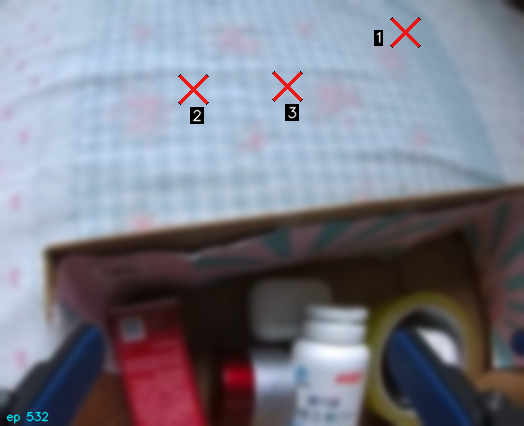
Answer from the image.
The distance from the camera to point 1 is 35.6 cm.
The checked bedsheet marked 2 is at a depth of 27.1 cm.
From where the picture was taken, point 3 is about 28.8 cm away.
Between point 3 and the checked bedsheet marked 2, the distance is 8.4 cm.
